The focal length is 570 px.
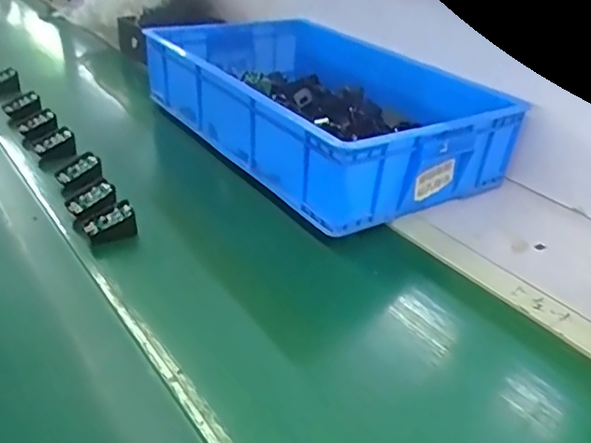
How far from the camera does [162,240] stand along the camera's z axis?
0.807m

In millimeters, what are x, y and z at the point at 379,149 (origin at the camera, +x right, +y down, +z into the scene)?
(111, -96, 763)

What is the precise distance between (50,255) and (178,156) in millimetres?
411

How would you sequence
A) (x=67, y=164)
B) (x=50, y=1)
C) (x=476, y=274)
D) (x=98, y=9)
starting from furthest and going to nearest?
(x=50, y=1), (x=98, y=9), (x=67, y=164), (x=476, y=274)

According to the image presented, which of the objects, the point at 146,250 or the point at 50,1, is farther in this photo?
the point at 50,1

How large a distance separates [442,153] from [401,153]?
8.2cm

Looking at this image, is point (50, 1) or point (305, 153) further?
point (50, 1)

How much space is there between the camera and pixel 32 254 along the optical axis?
806mm

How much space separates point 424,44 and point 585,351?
1279mm

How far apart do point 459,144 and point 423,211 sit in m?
0.117

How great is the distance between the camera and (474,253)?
2.627 feet

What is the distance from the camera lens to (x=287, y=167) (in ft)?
2.792

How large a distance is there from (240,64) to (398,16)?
60.6cm

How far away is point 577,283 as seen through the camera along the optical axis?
0.748m

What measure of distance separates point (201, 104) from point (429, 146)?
1.445 ft

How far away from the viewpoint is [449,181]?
2.948 feet

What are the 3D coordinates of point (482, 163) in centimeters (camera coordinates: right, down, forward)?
(30.3, -9.4, 92.6)

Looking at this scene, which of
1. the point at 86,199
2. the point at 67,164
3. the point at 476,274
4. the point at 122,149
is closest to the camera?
the point at 476,274

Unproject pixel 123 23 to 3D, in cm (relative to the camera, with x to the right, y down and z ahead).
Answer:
(-46.0, -53.0, 153.6)

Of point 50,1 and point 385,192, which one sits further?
point 50,1

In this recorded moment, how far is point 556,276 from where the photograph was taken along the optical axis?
761mm

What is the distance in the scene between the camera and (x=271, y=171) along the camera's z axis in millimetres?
881

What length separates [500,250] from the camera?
0.817 m
